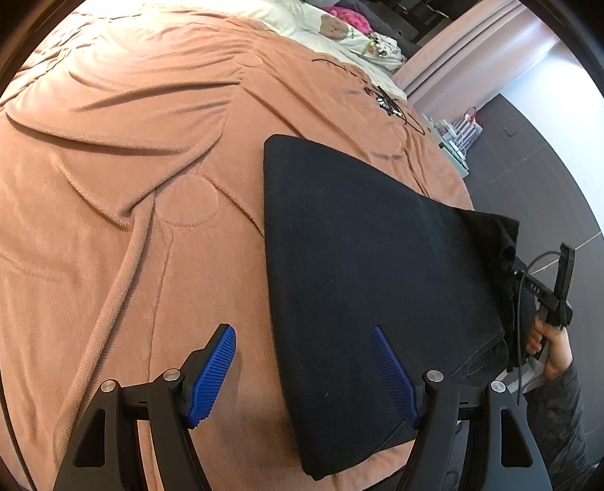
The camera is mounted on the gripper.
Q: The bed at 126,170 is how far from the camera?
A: Looks like 13.8 cm.
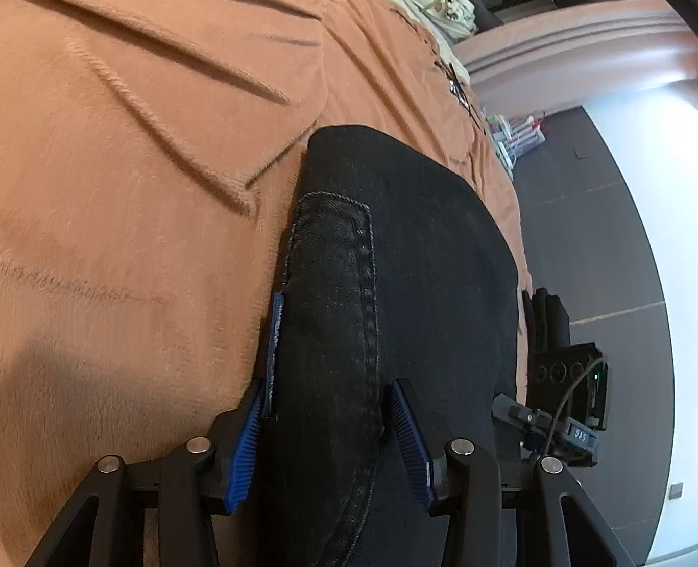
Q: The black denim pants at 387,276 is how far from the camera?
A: Looks like 13.6 cm.
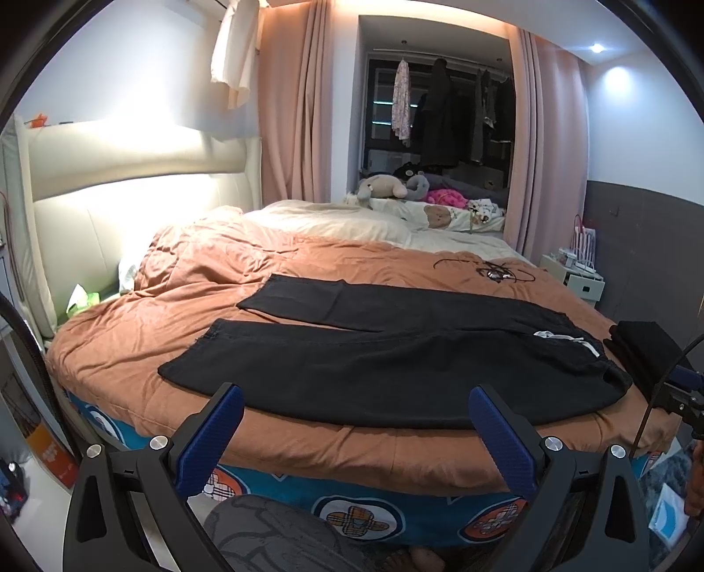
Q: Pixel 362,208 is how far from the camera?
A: Looks like 152.0 cm.
